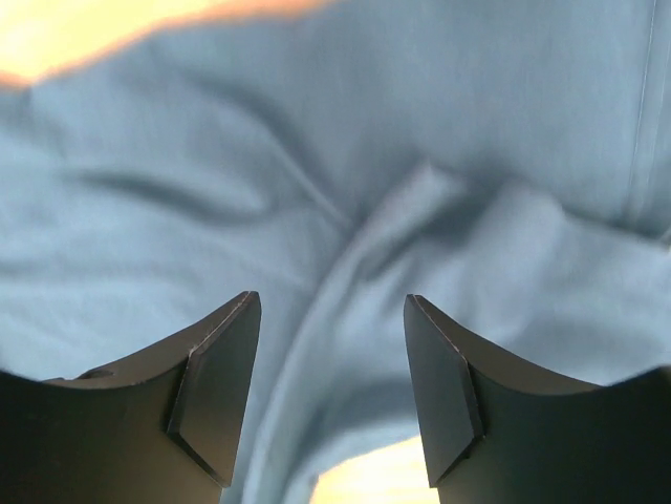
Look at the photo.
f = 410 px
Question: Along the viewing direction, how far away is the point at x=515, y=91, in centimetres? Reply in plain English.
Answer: Seen from the camera, the point at x=515, y=91 lies at a depth of 17.4cm.

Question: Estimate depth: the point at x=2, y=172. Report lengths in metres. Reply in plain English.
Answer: The camera is separated from the point at x=2, y=172 by 0.234m.

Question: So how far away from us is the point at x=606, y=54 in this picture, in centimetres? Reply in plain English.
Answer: The point at x=606, y=54 appears at a camera distance of 16.2cm.

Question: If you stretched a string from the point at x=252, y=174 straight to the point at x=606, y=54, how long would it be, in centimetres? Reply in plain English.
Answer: The distance separating the point at x=252, y=174 and the point at x=606, y=54 is roughly 16.3cm.

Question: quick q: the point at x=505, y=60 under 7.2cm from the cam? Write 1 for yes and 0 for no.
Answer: 0

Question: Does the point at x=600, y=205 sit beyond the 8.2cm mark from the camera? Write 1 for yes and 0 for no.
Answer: 1

